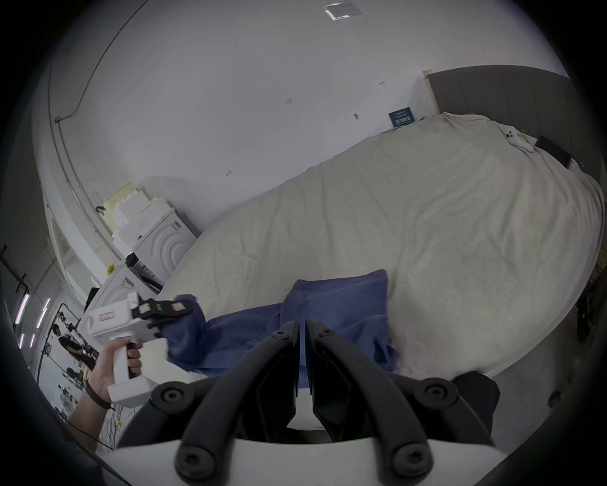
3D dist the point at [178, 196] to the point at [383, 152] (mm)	1623
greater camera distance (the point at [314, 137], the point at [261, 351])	point at [314, 137]
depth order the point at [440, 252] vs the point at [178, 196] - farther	point at [178, 196]
